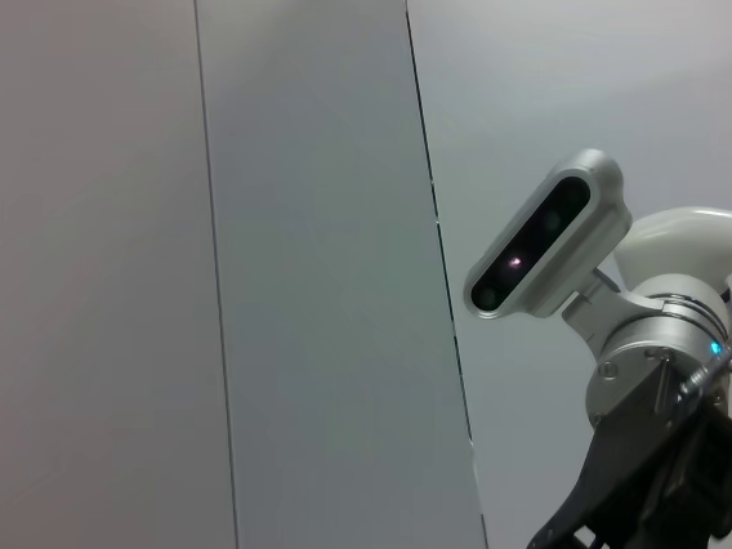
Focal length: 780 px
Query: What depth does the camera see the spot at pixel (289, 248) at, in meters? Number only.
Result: 0.688
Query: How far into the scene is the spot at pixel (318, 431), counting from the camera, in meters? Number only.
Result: 0.675
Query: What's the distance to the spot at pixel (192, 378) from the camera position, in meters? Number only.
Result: 0.561
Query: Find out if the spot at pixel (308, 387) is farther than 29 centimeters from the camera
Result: yes
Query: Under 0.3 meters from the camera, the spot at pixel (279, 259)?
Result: no
